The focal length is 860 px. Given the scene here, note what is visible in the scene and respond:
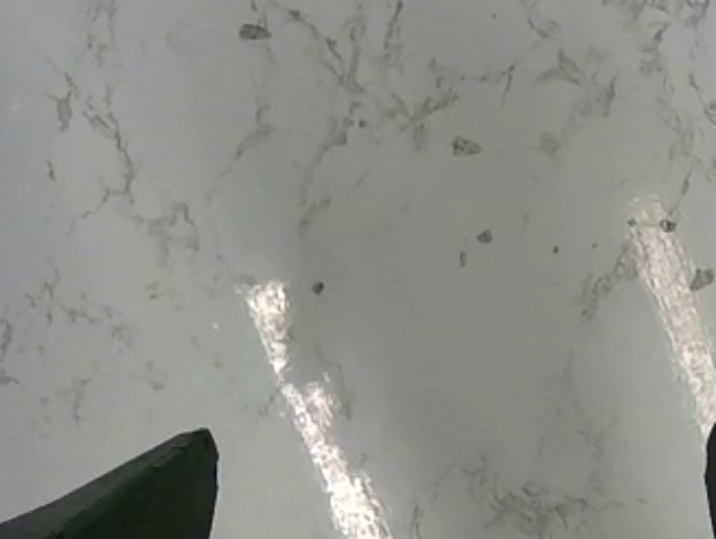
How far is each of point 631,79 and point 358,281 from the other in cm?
12.7

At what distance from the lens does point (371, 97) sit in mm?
320

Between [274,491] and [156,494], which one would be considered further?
[274,491]

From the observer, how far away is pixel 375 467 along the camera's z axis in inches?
12.79

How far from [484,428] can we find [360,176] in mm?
106

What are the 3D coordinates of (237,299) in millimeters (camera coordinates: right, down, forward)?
(-43, 11, 324)

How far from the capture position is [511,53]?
12.52 inches

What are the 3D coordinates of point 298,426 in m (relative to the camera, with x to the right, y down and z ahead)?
(-0.022, 0.059, 0.325)

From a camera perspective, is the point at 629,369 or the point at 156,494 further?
the point at 629,369

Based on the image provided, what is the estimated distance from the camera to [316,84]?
320mm

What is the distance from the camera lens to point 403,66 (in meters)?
0.32

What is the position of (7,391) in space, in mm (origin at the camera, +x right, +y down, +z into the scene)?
(-127, 45, 327)

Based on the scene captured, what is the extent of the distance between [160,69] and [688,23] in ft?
0.64

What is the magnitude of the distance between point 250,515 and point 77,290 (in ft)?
0.34

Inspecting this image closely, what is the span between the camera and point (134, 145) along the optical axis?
323mm

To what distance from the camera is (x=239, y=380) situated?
32.5cm

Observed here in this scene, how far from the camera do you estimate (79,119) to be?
32.3cm

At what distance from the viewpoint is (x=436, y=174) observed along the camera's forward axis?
32.0 cm

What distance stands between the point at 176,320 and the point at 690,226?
19.6 centimetres
